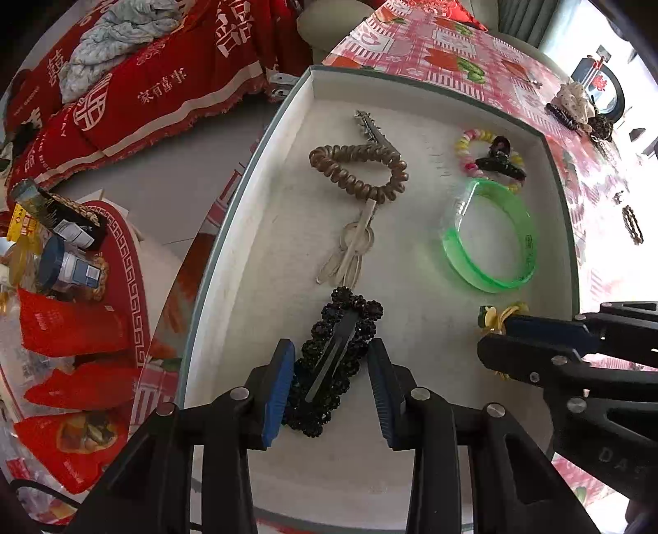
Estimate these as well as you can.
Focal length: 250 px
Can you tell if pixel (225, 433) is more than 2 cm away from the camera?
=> yep
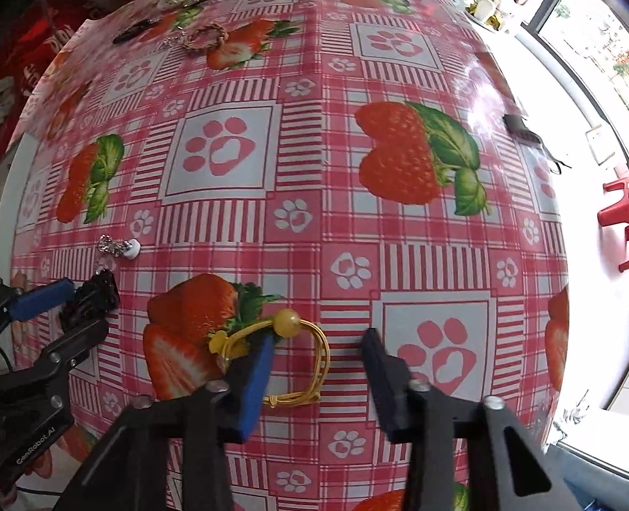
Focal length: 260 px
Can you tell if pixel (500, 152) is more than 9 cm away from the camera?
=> yep
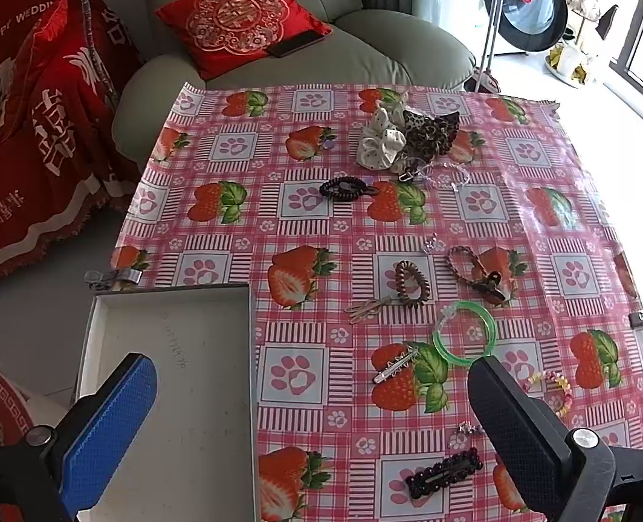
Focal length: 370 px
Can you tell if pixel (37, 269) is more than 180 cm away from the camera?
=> nope
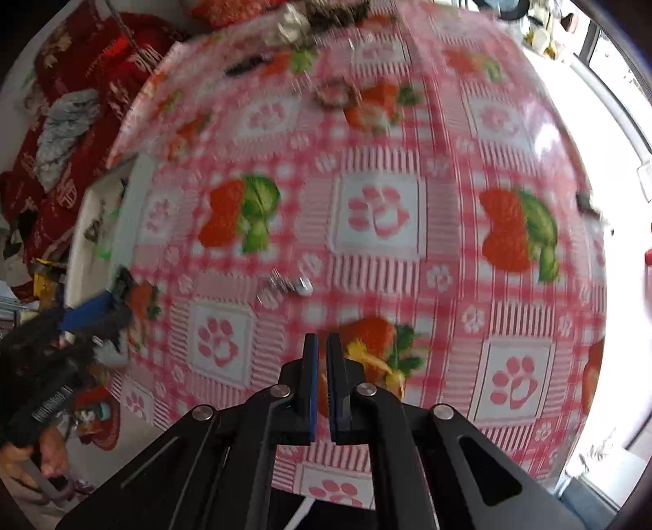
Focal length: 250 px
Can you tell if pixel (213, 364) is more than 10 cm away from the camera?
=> yep
